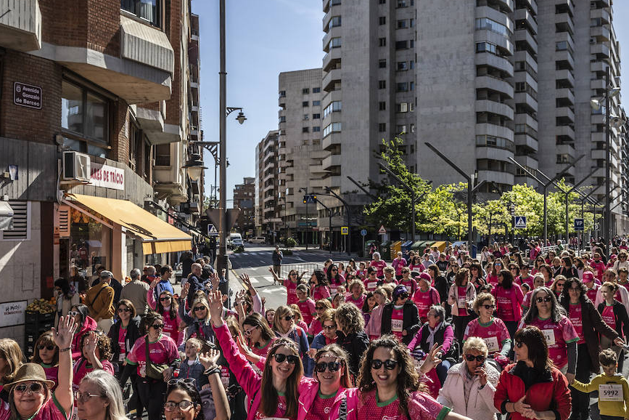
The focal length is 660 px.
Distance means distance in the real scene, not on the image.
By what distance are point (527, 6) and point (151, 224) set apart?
72.0 metres

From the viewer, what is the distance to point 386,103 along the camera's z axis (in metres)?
76.4

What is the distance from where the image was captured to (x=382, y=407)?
4295mm

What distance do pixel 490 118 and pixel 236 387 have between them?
69.6 m

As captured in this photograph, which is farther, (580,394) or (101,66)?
(101,66)

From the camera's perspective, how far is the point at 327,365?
4597 millimetres

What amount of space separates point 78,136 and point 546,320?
12.8 metres

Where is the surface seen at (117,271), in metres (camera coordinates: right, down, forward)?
(-5.82, 1.82, 19.93)

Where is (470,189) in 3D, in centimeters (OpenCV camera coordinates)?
(728, -96, 3031)

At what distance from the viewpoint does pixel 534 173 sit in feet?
243

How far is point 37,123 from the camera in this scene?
577 inches

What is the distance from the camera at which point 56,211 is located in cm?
1492

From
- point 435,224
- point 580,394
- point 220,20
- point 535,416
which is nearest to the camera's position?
point 535,416

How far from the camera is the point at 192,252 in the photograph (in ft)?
122

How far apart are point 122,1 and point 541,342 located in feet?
50.3

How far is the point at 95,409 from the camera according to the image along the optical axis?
3851 mm

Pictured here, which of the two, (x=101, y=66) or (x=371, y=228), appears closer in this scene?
(x=101, y=66)

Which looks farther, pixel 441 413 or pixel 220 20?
pixel 220 20

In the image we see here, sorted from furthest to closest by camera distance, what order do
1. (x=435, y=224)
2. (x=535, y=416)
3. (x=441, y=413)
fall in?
(x=435, y=224) → (x=535, y=416) → (x=441, y=413)

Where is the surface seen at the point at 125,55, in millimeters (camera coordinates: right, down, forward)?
(-4690, -3835, 16690)

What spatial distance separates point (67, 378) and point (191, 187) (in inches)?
2345

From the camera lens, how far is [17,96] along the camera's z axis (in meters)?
14.2

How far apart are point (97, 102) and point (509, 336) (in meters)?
13.2
